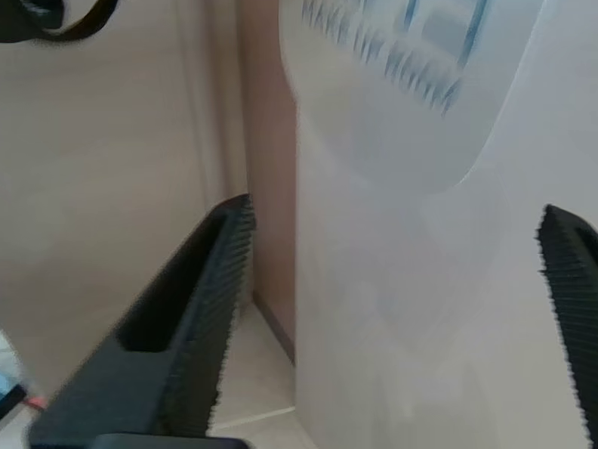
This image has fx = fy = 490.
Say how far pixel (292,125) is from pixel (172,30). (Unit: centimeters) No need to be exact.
22 centimeters

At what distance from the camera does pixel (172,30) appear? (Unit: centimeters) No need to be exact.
74 centimeters

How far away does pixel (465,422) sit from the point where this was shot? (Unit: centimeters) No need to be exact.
47 centimeters

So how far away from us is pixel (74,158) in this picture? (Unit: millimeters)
773 millimeters

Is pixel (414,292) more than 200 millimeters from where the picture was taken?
yep

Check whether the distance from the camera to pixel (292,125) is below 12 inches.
nope

